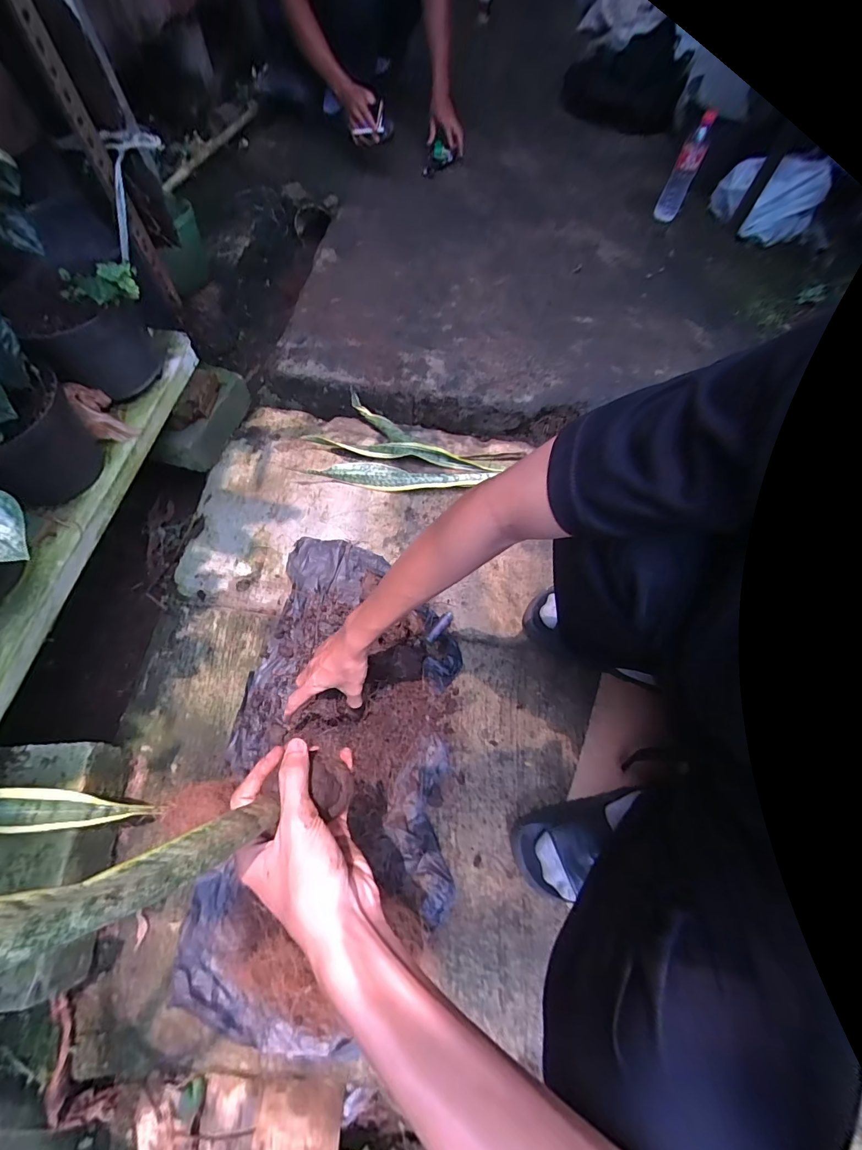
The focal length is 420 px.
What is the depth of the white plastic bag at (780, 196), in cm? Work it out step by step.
Edges: (710, 197), (827, 196)
Actual size ≈ 30.1 cm
Apparent size = √((827 − 710)² + (197 − 196)²) = 117 px
Distance from the camera = focal length × actual size / apparent size = 420 × 30.1 / 117 = 108.1 cm
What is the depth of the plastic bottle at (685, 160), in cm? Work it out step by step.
Edges: (712, 110), (659, 223)
Actual size ≈ 31.1 cm
Apparent size = √((712 − 659)² + (223 − 110)²) = 125 px
Distance from the camera = focal length × actual size / apparent size = 420 × 31.1 / 125 = 104.5 cm
